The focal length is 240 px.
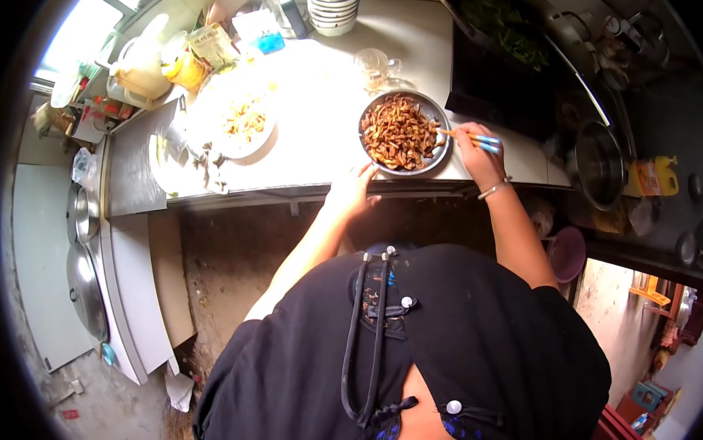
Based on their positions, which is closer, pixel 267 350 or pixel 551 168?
pixel 267 350

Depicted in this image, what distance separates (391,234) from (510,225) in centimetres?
103.7

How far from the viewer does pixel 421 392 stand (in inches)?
5.45

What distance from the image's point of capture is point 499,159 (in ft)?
1.059

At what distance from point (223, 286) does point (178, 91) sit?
124.7 cm

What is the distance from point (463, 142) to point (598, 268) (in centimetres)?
199.0

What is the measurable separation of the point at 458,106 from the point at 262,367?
58.5 centimetres

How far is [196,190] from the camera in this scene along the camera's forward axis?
603mm

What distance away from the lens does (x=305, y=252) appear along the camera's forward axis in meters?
0.377

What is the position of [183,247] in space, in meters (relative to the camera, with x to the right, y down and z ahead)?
(-1.221, 0.181, 1.451)

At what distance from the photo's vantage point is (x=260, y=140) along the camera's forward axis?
1.853ft

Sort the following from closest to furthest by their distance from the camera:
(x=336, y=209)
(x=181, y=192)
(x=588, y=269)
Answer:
(x=336, y=209) < (x=181, y=192) < (x=588, y=269)

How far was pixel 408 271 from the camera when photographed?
26.1 centimetres

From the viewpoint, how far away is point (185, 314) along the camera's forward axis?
131.9 centimetres

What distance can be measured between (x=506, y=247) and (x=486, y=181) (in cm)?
10.8

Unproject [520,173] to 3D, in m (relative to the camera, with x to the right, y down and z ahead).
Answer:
(0.425, -0.124, 0.503)

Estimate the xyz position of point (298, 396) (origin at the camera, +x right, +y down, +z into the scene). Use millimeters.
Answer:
(-44, 133, 148)

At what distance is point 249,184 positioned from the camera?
0.588m

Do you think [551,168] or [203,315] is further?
[203,315]

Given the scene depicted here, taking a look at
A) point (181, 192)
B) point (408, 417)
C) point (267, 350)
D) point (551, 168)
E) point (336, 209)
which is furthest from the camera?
point (181, 192)

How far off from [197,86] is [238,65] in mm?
157

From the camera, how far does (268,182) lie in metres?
0.580

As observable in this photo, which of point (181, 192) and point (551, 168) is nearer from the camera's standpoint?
point (551, 168)
